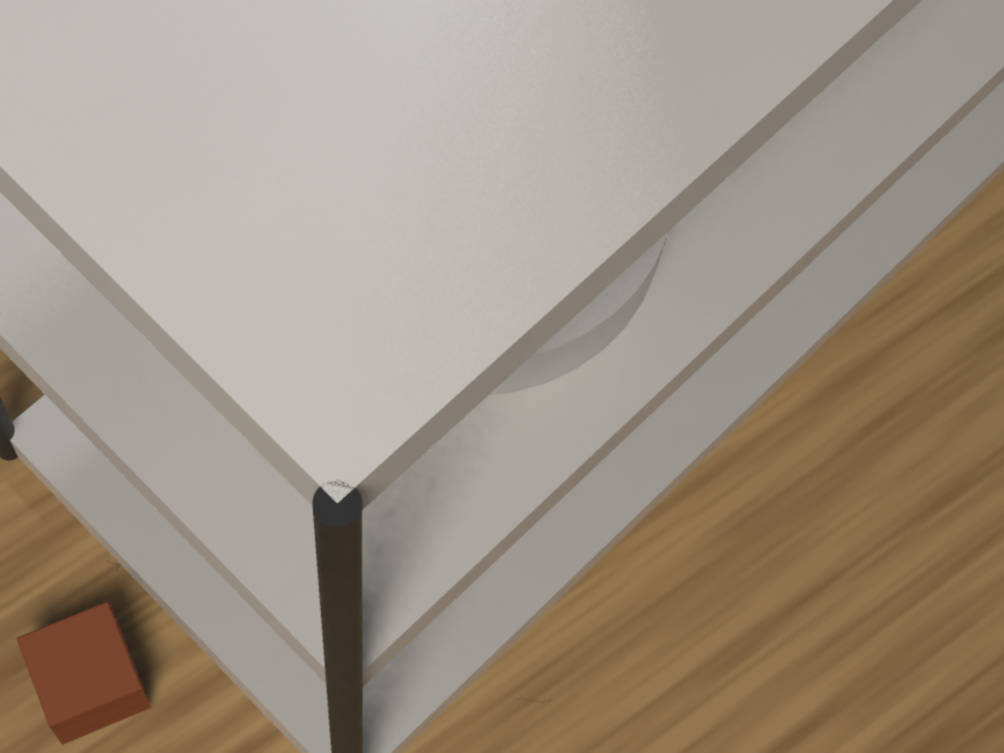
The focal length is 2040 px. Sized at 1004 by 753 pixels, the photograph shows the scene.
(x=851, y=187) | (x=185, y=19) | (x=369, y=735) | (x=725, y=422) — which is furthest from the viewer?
(x=725, y=422)

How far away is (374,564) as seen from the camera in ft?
1.66

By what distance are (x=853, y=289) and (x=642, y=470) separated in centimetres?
10.1

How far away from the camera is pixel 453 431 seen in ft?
1.70

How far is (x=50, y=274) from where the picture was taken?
0.53 meters

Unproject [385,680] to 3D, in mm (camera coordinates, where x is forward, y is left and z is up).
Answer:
(644, 37, -96)

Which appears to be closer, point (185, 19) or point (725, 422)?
point (185, 19)

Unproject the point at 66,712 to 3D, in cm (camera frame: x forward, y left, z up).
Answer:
(62.1, 13.3, -10.2)

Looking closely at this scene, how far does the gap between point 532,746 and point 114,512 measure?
0.507 feet

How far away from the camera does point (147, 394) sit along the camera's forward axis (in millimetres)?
517

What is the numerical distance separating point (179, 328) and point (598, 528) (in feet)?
1.04

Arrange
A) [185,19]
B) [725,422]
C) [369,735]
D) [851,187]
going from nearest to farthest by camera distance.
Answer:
[185,19] → [851,187] → [369,735] → [725,422]

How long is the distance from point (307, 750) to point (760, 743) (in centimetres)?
14.7

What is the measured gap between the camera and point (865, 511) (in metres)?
0.69

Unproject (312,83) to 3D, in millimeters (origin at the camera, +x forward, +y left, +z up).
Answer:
(386, 36, 55)

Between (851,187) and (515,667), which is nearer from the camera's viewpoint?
(851,187)

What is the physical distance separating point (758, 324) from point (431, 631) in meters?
0.15

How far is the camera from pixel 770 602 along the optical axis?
2.228 feet

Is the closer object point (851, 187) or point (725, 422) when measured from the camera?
point (851, 187)

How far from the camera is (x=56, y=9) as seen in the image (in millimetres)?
389

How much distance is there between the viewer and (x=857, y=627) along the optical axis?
0.68 m

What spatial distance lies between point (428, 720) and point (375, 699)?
0.02m

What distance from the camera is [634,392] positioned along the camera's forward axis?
0.53 m
